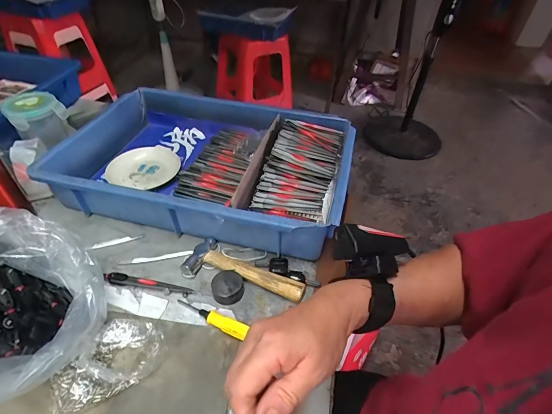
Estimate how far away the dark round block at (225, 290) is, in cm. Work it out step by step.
Opposite edges: (227, 270), (227, 305)
True size across the view ≈ 4.3 cm
Apparent size = 305 - 270 = 35 px
Focal length ≈ 330 px
Distance from the camera = focal length · true size / apparent size = 330 · 4.3 / 35 = 40.5 cm
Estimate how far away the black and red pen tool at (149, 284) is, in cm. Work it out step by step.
Opposite edges: (103, 276), (195, 292)
True size across the view ≈ 11.7 cm
Apparent size = √((195 - 103)² + (292 - 276)²) = 93 px
Distance from the camera = focal length · true size / apparent size = 330 · 11.7 / 93 = 41.5 cm
